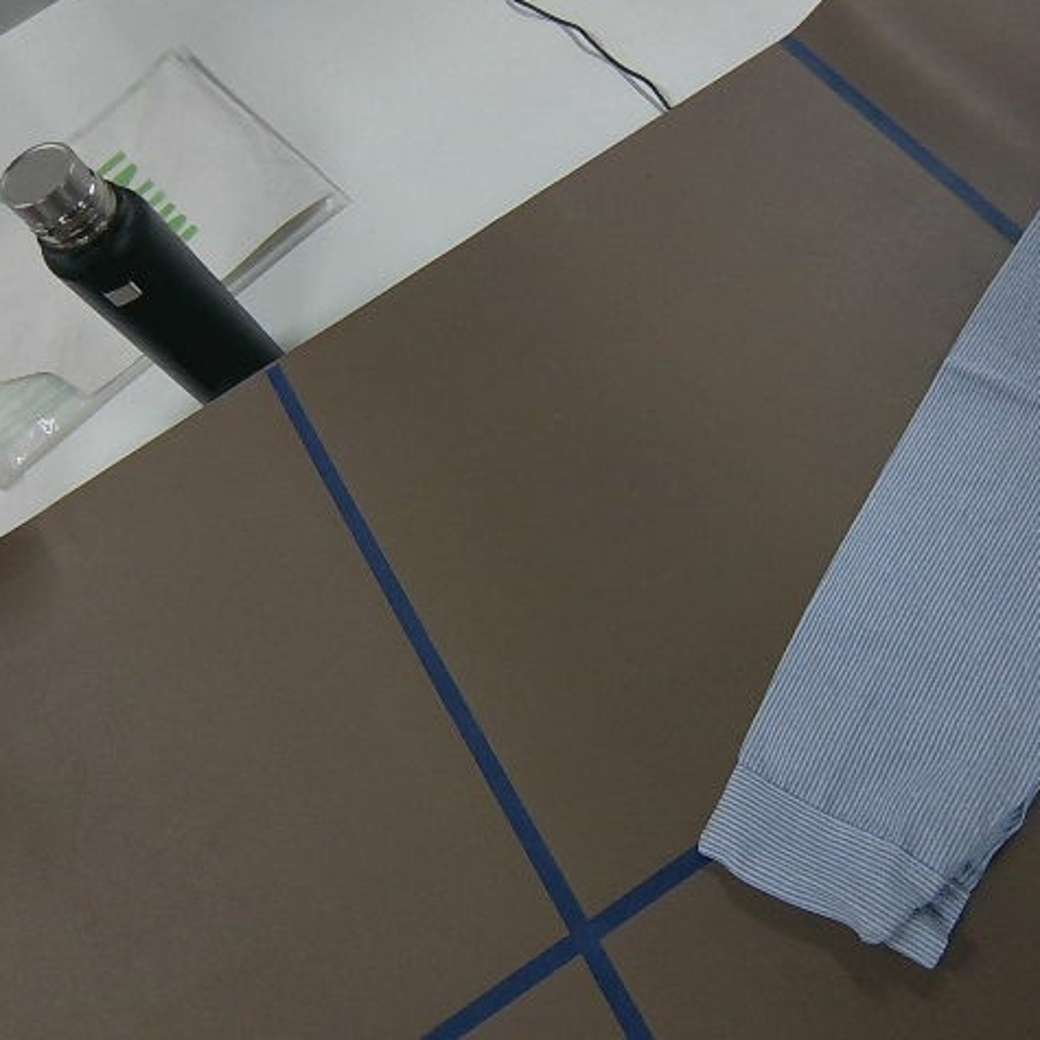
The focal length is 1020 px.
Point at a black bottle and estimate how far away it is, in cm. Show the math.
Position in the image: (104, 239)
Edge pixels: (94, 310), (172, 233)
Size in pixels = √((172 - 94)² + (310 - 233)²) = 110 px
Physical size ≈ 6.7 cm
Distance = focal length · physical size / size in pixels = 1020 · 6.7 / 110 = 62.1 cm
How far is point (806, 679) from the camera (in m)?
0.500
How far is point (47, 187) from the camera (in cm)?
57.5
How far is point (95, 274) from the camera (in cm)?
60.6
